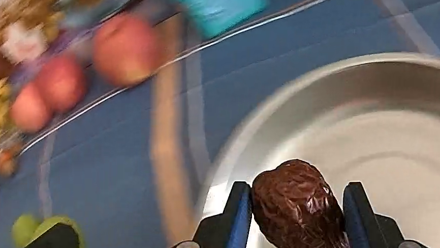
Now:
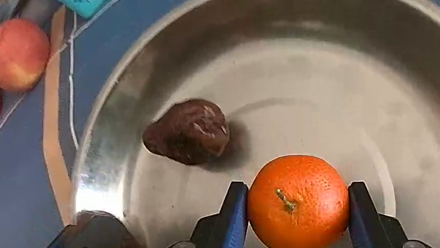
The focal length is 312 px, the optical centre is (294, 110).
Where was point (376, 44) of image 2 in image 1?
out of view
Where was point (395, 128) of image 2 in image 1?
out of view
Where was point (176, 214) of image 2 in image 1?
hidden
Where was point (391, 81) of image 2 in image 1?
out of view
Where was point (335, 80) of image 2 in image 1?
out of view
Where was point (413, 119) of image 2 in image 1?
out of view
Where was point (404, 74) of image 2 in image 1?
out of view
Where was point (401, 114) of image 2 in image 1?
out of view
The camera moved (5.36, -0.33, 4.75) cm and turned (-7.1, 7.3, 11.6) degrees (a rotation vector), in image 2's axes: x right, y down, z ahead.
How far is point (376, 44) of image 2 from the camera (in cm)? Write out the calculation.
Match in image 1: out of view, so can't triangulate
Depth by eye ~ 14.1 cm
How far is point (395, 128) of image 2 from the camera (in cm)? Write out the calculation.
Match in image 1: out of view, so can't triangulate
Depth by eye ~ 13.7 cm
